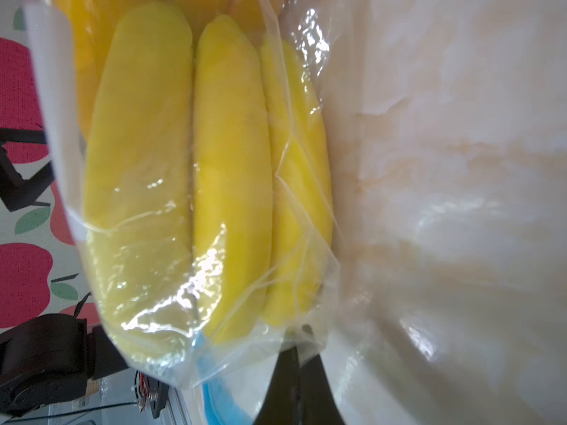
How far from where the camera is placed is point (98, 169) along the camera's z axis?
7.4cm

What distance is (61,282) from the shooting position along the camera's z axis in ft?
1.87

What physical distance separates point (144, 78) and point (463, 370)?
0.439 ft

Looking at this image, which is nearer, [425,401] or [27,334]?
[425,401]

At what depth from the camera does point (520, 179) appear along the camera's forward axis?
2.42 inches

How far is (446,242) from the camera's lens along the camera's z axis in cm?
7.5

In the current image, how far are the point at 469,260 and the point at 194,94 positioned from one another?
3.98 inches

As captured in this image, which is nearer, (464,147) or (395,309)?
(464,147)

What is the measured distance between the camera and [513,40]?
0.203ft

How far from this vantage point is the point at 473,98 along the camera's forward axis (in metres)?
0.07

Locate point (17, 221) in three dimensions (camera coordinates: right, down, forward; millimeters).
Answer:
(-517, 15, 491)

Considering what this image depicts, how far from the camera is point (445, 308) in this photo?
0.253 feet

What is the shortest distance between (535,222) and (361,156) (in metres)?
0.05

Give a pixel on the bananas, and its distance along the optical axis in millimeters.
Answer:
(229, 184), 75 millimeters

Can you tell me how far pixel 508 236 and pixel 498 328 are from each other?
0.084 feet

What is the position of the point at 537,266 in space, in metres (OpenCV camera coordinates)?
(0.067, 0.013, 0.060)

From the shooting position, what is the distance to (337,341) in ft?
0.38

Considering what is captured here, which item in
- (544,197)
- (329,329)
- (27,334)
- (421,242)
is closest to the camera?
(544,197)
